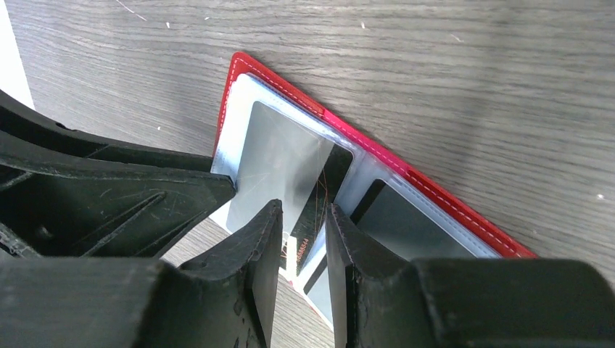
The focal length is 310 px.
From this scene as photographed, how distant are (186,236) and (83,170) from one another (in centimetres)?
14.1

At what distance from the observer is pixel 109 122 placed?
0.883 ft

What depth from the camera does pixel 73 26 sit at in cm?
25.7

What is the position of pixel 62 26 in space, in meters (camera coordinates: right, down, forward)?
(-0.213, -0.128, 0.267)

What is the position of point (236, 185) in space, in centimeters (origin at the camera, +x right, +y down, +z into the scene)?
(-4.3, 0.6, 18.4)

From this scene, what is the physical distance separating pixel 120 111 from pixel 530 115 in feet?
0.900

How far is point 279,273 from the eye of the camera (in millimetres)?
191

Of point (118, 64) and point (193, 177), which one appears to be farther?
point (118, 64)

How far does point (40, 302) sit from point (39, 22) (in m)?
0.380

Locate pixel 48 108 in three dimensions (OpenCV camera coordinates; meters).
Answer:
(-0.293, -0.075, 0.348)

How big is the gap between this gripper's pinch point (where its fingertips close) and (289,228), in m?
0.027

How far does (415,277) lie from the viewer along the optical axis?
1.44 inches

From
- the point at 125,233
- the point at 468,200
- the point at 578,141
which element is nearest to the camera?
the point at 578,141

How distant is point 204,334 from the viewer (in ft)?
0.169

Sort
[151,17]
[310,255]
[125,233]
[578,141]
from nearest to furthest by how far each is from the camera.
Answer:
1. [578,141]
2. [125,233]
3. [310,255]
4. [151,17]

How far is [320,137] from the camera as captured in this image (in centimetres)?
14.3

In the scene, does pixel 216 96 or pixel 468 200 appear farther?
pixel 216 96

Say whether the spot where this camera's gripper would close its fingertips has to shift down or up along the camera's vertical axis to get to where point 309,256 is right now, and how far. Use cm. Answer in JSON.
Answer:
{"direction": "down", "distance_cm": 2.8}

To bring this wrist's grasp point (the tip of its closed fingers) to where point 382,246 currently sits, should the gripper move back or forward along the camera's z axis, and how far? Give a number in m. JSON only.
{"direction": "back", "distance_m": 0.057}

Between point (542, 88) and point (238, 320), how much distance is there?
0.107 metres

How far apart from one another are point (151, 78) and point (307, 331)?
0.647ft

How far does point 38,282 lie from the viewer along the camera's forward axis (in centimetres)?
3.3

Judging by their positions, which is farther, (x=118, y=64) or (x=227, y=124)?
(x=118, y=64)

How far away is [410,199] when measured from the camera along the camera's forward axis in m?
0.128

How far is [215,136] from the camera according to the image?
7.56 inches

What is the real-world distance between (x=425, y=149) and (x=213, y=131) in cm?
12.6

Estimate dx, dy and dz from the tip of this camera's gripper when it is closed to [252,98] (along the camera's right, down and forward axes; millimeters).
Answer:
(-26, -56, 10)
